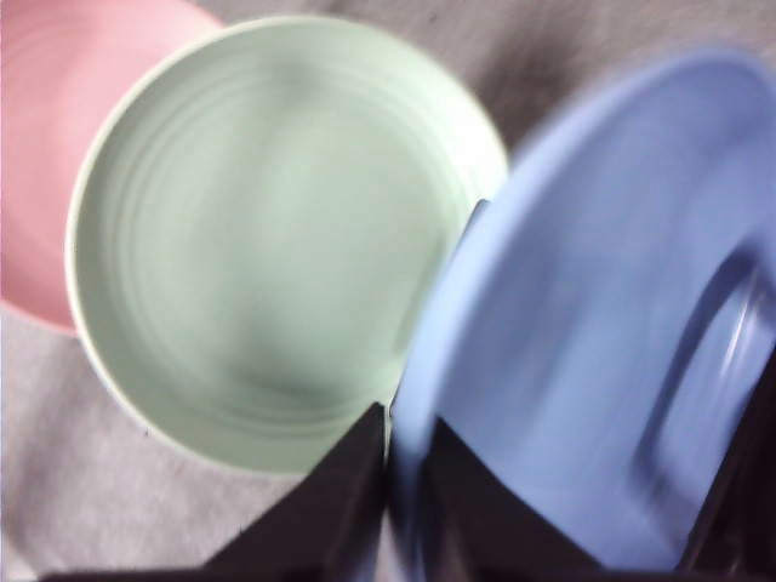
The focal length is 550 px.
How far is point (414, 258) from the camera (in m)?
0.278
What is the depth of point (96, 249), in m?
0.212
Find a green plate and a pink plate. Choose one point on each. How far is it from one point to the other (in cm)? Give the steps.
Green plate: pixel (273, 241), depth ≈ 25.5 cm
Pink plate: pixel (50, 144), depth ≈ 31.2 cm
Difference in the image plane ≈ 15.2 cm
Depth difference = 31.2 - 25.5 = 5.7 cm
Straight-line distance = √(difference in the image plane² + depth difference²) = √(15.2² + 5.7²) = 16.2 cm
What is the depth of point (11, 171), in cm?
30.6
